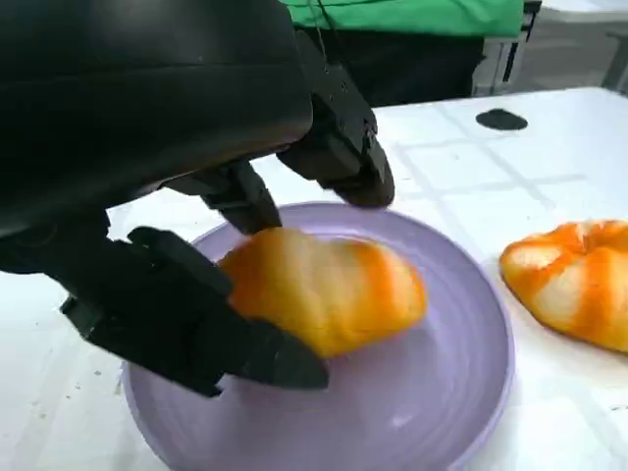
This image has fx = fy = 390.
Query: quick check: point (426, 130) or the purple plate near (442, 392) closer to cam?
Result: The purple plate near (442, 392)
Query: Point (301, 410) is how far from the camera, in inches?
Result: 7.3 inches
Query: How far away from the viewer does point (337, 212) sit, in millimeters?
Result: 283 millimeters
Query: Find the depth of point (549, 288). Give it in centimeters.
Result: 21.3 centimeters
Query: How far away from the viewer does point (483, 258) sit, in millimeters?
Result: 270 millimeters
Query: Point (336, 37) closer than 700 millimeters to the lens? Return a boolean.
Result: True
